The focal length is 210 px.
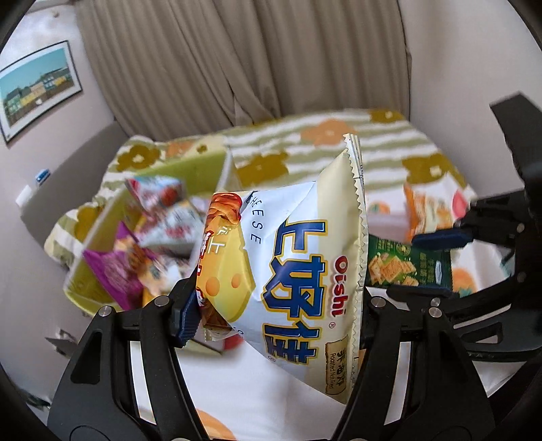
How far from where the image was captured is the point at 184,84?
1.167m

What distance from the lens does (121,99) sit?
3.698 ft

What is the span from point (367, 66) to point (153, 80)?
1.417 metres

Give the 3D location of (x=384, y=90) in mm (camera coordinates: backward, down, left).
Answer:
(-1027, -755, -736)

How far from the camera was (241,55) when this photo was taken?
1047 mm

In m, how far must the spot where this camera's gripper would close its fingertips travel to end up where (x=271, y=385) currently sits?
0.206

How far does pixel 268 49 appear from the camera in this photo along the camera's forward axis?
3.382 feet

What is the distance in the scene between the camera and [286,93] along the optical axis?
1240 mm

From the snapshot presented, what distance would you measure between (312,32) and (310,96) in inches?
17.51

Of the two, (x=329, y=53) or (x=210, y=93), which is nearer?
(x=329, y=53)

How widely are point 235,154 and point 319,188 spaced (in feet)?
3.559

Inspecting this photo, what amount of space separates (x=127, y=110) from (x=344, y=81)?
156.6 centimetres

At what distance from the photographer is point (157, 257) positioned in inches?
11.01

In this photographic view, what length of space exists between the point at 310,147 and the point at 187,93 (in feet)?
3.165

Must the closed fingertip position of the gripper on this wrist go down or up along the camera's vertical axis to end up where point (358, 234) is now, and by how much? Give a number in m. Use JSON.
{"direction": "up", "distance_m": 0.025}

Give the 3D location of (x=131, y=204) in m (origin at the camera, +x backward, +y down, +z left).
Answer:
(-0.398, -0.011, 0.309)

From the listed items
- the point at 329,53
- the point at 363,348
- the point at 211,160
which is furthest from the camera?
the point at 329,53

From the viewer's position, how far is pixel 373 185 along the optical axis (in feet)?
2.269

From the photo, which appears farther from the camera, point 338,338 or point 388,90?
point 388,90

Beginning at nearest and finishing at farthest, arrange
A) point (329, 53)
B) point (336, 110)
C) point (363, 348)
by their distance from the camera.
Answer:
point (363, 348)
point (329, 53)
point (336, 110)

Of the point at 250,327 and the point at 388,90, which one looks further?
the point at 388,90

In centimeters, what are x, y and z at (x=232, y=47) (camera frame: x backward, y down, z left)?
(-99.9, -99.9, 22.5)

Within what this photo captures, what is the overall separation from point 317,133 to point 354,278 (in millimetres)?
1090

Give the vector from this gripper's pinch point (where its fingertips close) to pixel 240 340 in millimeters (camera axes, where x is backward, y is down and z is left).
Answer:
(-126, 153, 42)

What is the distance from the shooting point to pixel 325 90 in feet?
3.730

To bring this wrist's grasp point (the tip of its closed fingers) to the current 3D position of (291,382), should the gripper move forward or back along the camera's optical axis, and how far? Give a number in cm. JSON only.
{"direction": "forward", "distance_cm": 6.8}

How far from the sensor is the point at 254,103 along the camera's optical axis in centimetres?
125.2
